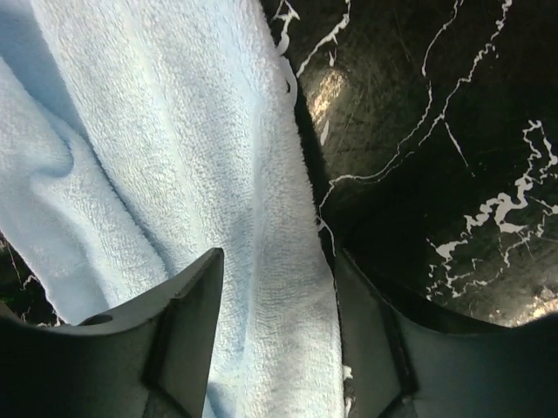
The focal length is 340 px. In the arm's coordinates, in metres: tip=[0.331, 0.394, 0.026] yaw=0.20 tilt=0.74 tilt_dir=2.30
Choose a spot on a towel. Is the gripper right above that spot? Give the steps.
Towel: at (152, 152)
Where the gripper would land: (278, 257)
Error right in the picture ≈ -0.069 m
Error up in the picture ≈ 0.044 m
Picture right, in the arm's axes = (cos(yaw), sin(yaw)) = (cos(0.20), sin(0.20)) = (0.980, 0.199)
Picture up, in the arm's axes = (-sin(yaw), cos(yaw)) = (-0.199, 0.980)
Move = error right · picture right + error up · picture up = -0.069 · (0.980, 0.199) + 0.044 · (-0.199, 0.980) = (-0.076, 0.029) m
Goal = tip + move = (0.331, 0.394) + (-0.076, 0.029) = (0.255, 0.423) m
Length of the move = √((-0.076)² + 0.029²) = 0.081 m
Lined up (within 0.02 m)? 0.081 ≥ 0.02, so no
